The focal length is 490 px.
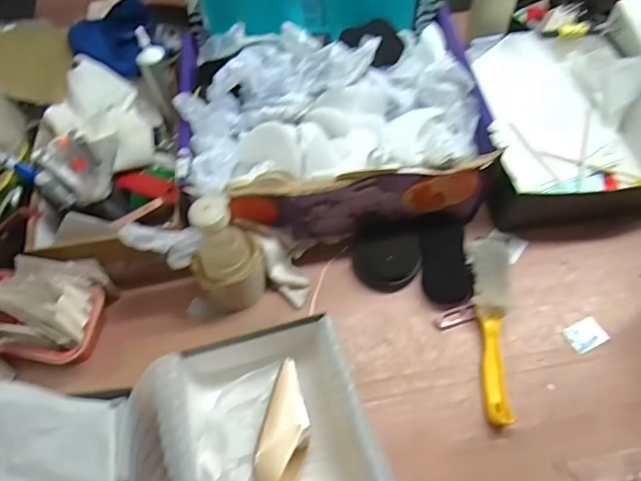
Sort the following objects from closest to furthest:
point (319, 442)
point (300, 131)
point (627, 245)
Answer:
point (319, 442) → point (300, 131) → point (627, 245)

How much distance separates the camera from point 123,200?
71.5 cm

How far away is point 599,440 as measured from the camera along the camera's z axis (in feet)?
1.866

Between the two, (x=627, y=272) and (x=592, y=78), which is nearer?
(x=627, y=272)

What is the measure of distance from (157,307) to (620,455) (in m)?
0.596

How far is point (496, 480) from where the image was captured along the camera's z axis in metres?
0.548

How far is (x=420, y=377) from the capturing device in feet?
2.016

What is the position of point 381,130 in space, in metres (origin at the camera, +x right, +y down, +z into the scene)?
(0.077, -0.140, 0.629)

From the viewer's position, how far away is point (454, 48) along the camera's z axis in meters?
0.719

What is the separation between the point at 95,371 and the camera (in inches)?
25.17

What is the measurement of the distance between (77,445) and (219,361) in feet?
0.549

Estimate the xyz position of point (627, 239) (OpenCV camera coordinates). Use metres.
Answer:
(0.445, -0.002, 0.715)

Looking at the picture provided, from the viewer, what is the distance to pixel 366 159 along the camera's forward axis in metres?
0.617

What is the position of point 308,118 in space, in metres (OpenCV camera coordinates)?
(-0.015, -0.157, 0.636)

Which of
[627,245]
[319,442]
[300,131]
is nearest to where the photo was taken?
[319,442]

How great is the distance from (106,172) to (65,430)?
320 mm

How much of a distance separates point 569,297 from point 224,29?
616mm

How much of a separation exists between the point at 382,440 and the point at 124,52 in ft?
2.171

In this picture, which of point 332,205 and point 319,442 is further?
point 332,205

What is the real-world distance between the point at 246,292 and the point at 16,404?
0.924ft

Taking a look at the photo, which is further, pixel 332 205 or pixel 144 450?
pixel 332 205

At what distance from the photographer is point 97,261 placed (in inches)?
24.76

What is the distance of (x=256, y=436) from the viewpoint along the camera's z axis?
0.516 meters
